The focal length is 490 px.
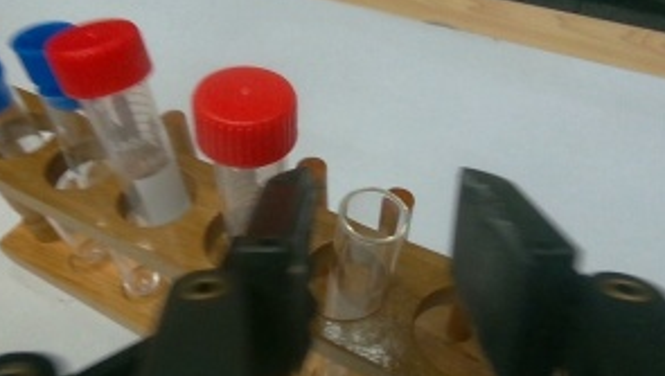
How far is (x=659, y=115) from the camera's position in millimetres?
285

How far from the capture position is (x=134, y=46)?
0.359ft

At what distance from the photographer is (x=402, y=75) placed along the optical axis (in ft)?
1.042

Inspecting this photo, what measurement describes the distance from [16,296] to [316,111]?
17.9 cm

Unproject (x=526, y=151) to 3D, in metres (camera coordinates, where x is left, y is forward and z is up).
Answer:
(-0.107, 0.268, 0.020)

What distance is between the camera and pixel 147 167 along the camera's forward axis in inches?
4.99

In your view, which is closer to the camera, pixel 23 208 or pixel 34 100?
pixel 34 100

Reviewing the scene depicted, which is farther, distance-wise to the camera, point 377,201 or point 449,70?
point 449,70

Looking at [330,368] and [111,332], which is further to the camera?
[111,332]

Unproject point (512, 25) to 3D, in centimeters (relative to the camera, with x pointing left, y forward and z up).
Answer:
(-14.5, 39.0, 13.0)

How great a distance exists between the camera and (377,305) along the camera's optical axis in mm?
116

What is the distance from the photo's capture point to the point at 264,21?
1.196 feet

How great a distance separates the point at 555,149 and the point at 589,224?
52 mm

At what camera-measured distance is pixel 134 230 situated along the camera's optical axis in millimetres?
133

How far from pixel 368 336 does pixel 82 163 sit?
0.329ft

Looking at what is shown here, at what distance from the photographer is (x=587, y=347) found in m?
0.066

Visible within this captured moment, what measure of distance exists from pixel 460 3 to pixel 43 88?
36.7cm

